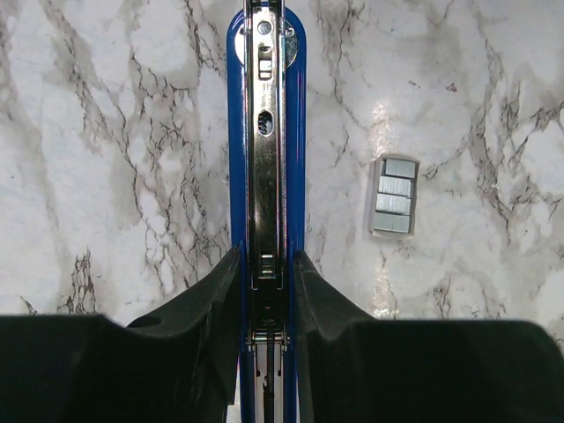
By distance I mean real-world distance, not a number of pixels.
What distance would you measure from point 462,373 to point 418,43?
0.291 meters

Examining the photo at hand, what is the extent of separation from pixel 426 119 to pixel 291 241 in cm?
17.5

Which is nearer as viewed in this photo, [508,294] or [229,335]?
[229,335]

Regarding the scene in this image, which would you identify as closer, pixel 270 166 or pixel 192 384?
pixel 192 384

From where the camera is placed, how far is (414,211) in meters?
0.248

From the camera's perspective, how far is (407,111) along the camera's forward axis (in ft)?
0.863

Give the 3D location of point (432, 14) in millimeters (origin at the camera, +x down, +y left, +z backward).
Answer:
(-157, -116, -267)

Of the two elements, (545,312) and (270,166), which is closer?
(270,166)

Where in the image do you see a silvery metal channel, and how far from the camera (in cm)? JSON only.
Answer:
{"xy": [265, 132], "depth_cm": 13.5}

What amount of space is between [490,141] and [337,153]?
11.9cm

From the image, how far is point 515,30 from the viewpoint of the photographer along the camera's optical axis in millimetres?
268

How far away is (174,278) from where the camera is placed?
0.828ft

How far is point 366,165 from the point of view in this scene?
0.854 feet

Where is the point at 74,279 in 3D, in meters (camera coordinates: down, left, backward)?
(0.047, 0.154, -0.250)

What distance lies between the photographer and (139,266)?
252 millimetres

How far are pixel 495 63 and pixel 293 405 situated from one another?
0.284 m

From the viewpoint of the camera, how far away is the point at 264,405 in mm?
154

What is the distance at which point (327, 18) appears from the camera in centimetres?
26.4
